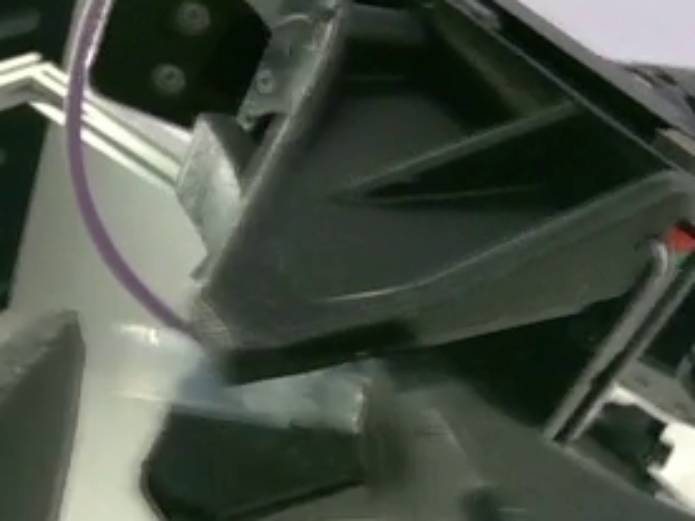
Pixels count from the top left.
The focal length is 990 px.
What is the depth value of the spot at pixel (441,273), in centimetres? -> 12.5 centimetres.
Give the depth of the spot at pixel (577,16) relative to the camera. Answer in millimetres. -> The depth is 656 millimetres.
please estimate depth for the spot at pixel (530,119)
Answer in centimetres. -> Estimated at 15.6 centimetres.
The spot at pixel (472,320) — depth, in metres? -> 0.131 metres, roughly.
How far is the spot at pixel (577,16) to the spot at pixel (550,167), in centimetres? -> About 53.3 centimetres.
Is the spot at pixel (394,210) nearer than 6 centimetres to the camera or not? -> No.
